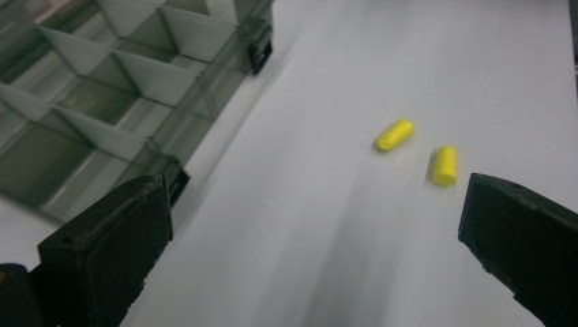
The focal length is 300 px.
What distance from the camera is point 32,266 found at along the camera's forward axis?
0.16 meters

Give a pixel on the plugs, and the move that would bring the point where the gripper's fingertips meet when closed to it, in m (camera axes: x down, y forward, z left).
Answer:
(394, 135), offset (-0.025, 0.070, -0.056)

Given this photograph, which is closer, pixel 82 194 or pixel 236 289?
pixel 236 289

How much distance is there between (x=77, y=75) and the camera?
228mm

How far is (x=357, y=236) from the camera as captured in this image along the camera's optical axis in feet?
0.54

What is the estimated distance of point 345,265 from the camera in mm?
158

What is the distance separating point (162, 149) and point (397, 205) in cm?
13.5

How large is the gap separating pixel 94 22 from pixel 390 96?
235 millimetres

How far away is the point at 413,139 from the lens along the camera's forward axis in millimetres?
195

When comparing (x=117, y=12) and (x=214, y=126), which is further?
(x=117, y=12)

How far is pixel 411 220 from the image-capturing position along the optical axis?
169mm

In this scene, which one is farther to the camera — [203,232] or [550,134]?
[550,134]

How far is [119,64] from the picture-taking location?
187 millimetres

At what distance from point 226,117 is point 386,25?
0.529 ft

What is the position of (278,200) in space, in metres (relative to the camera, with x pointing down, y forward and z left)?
(0.022, 0.176, 0.006)

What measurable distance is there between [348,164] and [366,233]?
0.147ft

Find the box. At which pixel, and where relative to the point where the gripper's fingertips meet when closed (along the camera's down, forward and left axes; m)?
(102,102), offset (-0.046, 0.073, 0.128)

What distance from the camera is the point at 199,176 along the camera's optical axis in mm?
185

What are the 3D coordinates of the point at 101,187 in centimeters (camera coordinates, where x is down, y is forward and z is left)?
(1.4, 17.9, 11.4)
